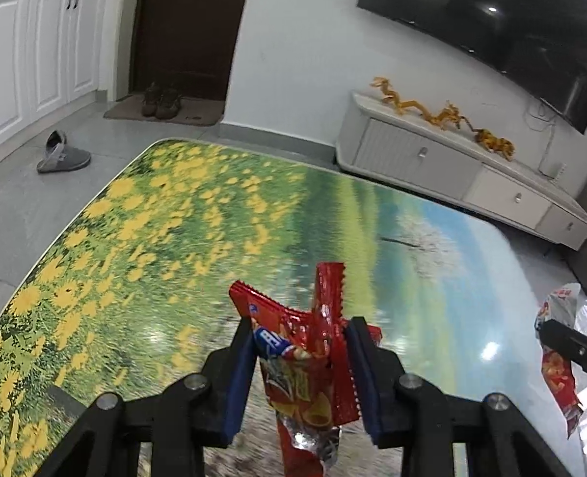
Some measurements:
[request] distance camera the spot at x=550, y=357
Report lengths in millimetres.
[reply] Maybe 143 millimetres.
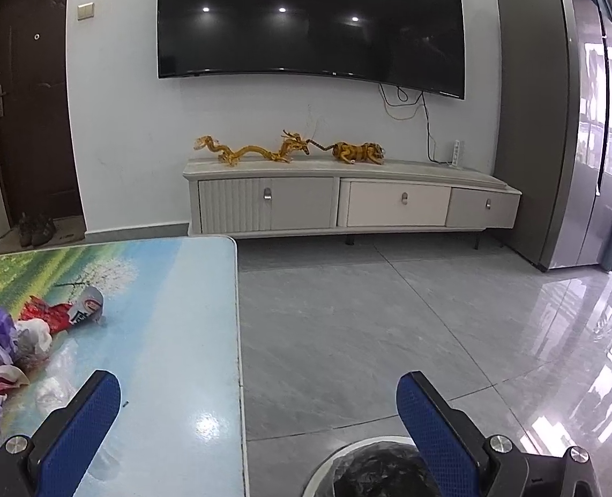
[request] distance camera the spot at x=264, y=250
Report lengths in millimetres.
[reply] Maybe 1556 millimetres.
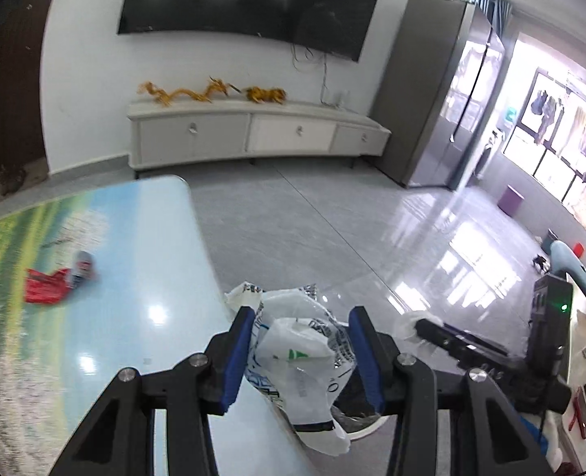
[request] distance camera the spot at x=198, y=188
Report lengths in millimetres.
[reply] Maybe 1241 millimetres.
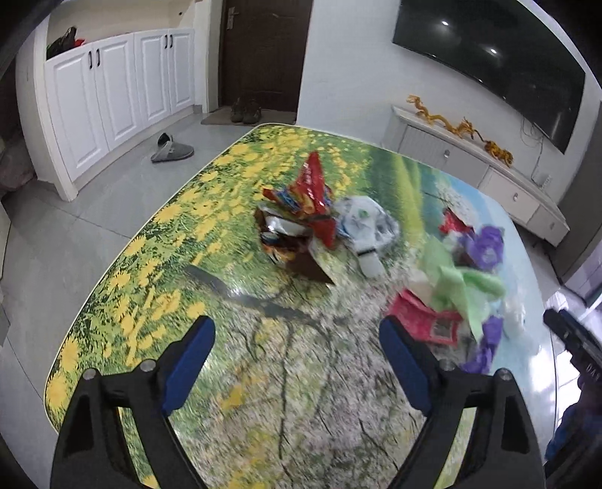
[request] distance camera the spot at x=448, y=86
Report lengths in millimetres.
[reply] Maybe 906 millimetres.
